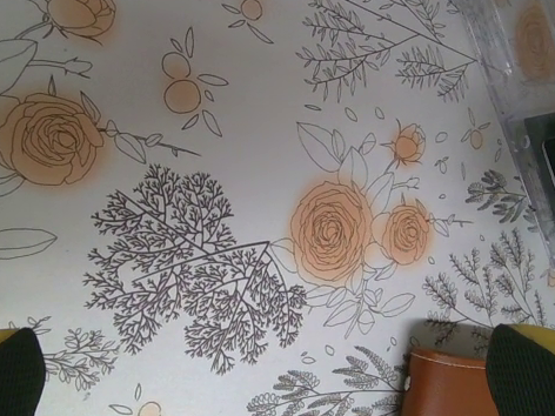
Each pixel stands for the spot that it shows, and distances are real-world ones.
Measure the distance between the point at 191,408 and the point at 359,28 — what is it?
0.157 meters

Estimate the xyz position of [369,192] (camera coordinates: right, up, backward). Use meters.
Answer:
(0.038, 0.007, -0.192)

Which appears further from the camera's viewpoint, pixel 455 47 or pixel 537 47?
pixel 537 47

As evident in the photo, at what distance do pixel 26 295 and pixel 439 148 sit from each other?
0.583ft

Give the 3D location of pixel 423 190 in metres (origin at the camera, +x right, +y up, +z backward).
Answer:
(0.066, 0.008, -0.210)

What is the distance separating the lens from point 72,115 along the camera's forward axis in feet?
0.426

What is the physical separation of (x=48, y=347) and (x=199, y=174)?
0.224 feet

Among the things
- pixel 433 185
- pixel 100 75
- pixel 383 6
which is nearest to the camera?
pixel 100 75

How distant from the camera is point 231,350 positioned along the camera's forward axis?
161mm

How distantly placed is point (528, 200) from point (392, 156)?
0.104 m

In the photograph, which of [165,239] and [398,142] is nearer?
[165,239]

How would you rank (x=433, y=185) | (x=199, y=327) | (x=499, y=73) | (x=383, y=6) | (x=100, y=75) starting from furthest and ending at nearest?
(x=499, y=73) > (x=433, y=185) > (x=383, y=6) > (x=199, y=327) > (x=100, y=75)

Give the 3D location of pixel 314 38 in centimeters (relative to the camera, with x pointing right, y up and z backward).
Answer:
(1.4, 6.6, -17.4)

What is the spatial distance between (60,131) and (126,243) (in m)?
0.039

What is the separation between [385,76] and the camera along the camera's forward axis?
19.4cm

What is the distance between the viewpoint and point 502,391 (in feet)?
0.304

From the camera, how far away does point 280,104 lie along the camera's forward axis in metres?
0.167

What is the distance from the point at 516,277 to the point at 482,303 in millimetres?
30

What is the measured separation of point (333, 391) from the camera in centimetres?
18.7

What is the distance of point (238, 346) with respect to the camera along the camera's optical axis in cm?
16.3

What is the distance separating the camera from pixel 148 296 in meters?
0.145

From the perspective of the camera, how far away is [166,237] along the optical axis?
0.147m

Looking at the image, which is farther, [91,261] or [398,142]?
[398,142]
